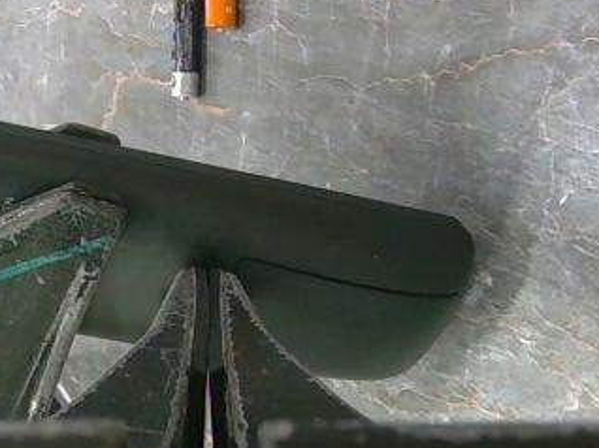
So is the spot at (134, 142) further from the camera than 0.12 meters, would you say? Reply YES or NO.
YES.
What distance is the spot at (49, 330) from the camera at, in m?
0.140 meters.
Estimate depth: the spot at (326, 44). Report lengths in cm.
21.5 centimeters.
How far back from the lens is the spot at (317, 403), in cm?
8.5 centimeters.
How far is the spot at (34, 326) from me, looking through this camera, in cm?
13.9 centimeters.
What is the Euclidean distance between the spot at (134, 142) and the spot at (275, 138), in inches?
3.6 inches.
